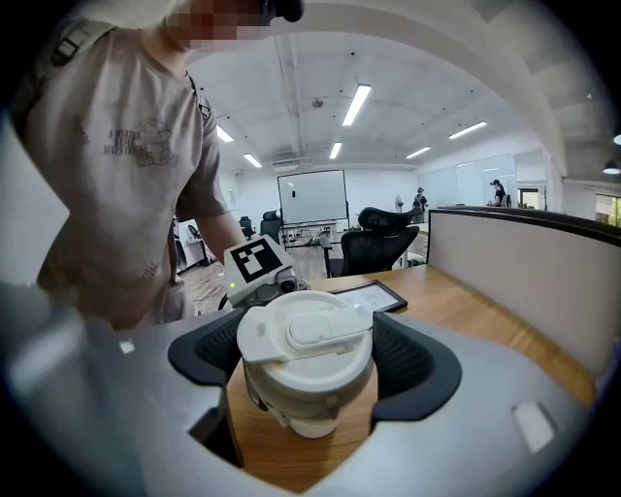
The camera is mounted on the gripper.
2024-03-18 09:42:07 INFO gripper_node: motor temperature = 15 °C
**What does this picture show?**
A gripper with black pads is around a white lidded container on a desk, while a person in a T-shirt stands nearby in a bright office.

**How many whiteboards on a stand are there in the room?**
There is one whiteboard.

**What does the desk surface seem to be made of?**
It seems to be made of wood or a wood-look laminate.

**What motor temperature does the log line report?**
15 °C

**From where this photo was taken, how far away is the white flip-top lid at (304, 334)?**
0.07 m.

